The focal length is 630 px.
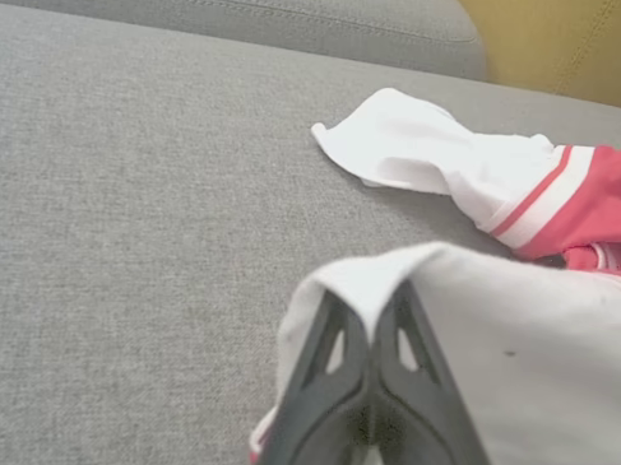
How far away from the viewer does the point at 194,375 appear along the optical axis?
18.3 cm

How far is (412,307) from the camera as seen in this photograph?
9.3 cm

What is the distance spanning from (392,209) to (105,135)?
121 millimetres

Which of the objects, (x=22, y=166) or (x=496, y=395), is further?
(x=22, y=166)

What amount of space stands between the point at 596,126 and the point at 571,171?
20.1cm

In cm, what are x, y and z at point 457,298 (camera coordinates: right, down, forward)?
(2.6, 1.2, 10.7)

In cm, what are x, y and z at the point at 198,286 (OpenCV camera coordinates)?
(-3.6, 1.8, 20.8)

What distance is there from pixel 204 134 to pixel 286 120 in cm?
4.7

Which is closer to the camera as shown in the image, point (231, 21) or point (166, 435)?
point (166, 435)

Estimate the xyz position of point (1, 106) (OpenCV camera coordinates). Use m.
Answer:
(-0.123, -0.051, 0.259)

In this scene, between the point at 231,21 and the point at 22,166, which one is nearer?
the point at 22,166

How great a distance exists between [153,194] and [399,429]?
17.9 cm

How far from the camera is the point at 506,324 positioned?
113 millimetres

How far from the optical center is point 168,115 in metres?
0.283

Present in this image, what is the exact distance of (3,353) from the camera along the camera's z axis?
0.573 feet

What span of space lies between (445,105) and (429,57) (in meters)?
0.247

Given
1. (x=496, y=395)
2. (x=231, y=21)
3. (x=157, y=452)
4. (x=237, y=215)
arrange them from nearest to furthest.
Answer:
(x=496, y=395) → (x=157, y=452) → (x=237, y=215) → (x=231, y=21)

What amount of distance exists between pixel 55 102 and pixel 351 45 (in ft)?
1.155

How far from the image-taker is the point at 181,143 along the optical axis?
0.873 feet

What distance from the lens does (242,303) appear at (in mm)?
206

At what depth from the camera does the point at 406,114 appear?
274 millimetres

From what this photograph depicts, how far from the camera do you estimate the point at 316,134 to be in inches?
11.26

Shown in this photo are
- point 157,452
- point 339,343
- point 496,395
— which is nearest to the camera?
point 339,343
